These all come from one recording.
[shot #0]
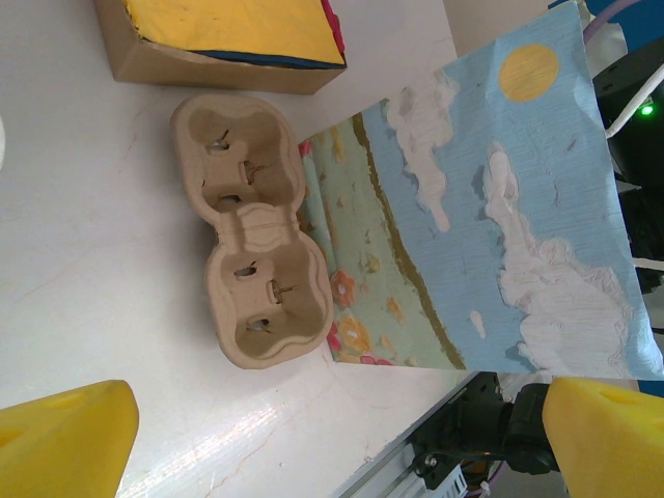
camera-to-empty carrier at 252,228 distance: 31 cm.
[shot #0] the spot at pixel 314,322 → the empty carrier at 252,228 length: 10 cm.
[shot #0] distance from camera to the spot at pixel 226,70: 33 cm.
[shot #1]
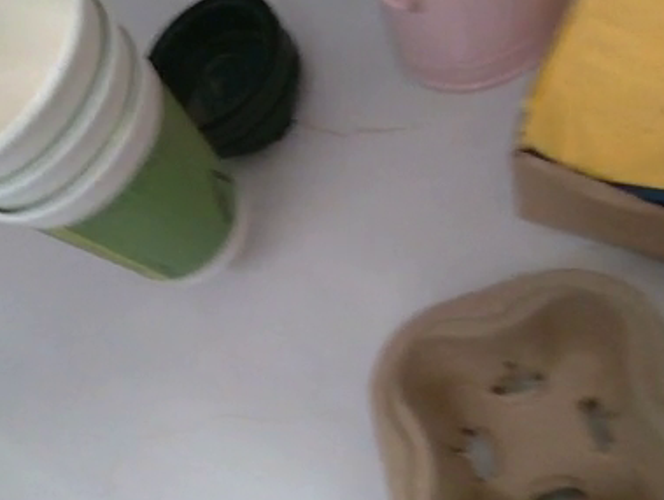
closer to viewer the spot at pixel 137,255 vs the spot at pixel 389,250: The spot at pixel 137,255.
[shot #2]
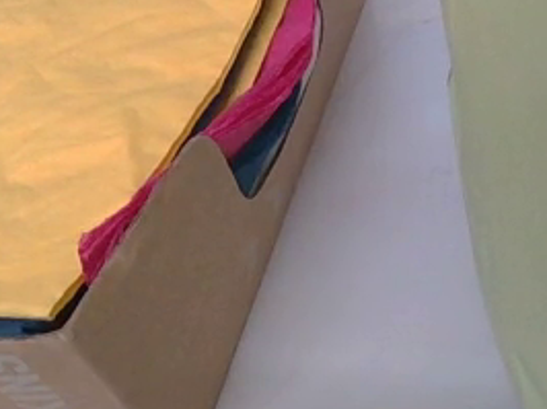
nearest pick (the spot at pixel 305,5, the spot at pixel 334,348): The spot at pixel 334,348.
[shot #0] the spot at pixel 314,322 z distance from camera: 35 cm.
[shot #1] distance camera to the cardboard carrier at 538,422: 28 cm.
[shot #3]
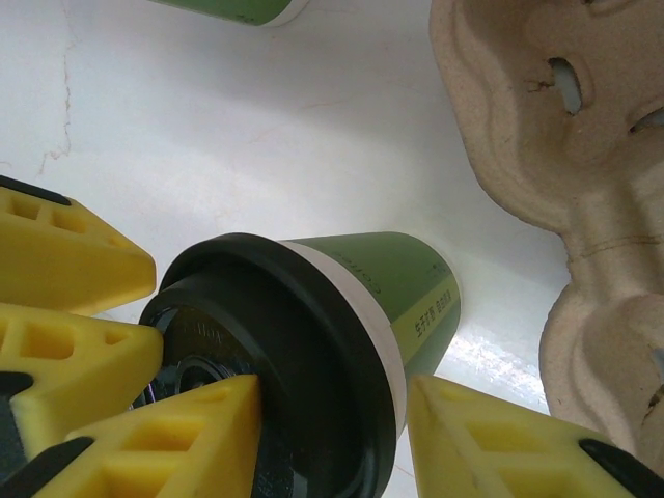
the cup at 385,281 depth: 13 cm.
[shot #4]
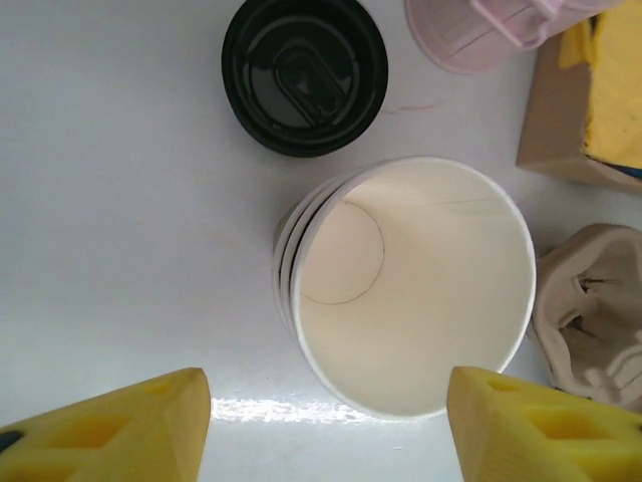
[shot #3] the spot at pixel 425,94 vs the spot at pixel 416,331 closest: The spot at pixel 416,331.
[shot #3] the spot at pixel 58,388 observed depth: 8 cm.
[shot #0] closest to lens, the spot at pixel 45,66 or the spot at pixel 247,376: The spot at pixel 45,66.
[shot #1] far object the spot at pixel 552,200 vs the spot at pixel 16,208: The spot at pixel 552,200.
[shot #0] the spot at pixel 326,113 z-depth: 45 cm.
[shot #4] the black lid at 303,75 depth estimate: 23 cm.
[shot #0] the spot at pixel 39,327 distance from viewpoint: 26 cm.
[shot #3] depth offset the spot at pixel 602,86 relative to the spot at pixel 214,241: 2 cm.
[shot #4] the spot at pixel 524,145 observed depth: 29 cm.
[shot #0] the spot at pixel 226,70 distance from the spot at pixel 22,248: 20 cm.
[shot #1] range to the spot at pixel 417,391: 27 cm.
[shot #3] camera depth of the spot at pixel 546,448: 6 cm.
